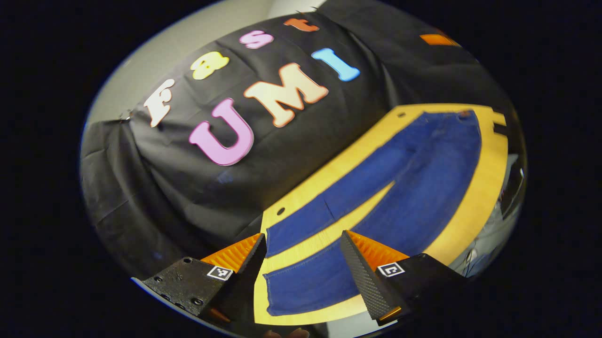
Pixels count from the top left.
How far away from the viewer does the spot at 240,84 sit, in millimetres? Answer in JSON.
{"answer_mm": 573}
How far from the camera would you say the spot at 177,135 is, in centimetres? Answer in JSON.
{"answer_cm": 57.7}
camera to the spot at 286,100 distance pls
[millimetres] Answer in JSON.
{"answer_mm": 635}
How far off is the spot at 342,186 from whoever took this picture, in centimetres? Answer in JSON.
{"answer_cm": 54.0}
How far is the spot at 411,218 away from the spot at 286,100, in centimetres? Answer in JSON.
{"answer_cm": 70.4}
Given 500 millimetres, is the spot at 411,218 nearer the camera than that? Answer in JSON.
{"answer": true}
